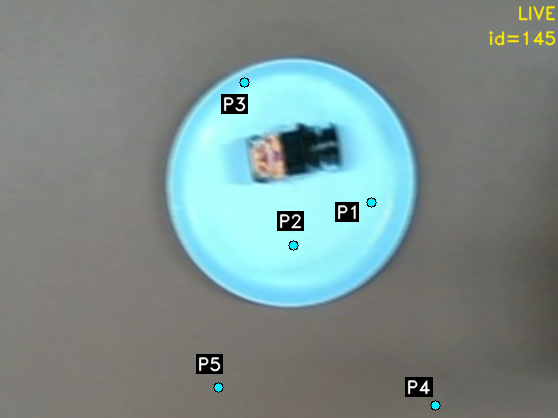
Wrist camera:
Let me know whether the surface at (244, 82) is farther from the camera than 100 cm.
no
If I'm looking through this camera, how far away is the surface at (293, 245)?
about 60.3 cm
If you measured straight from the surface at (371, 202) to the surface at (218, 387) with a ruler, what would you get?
about 19.1 cm
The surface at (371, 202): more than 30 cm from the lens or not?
yes
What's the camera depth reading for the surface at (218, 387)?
about 61.6 cm
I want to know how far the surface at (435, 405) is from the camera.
about 62.3 cm
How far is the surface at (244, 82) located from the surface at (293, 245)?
about 12.9 cm
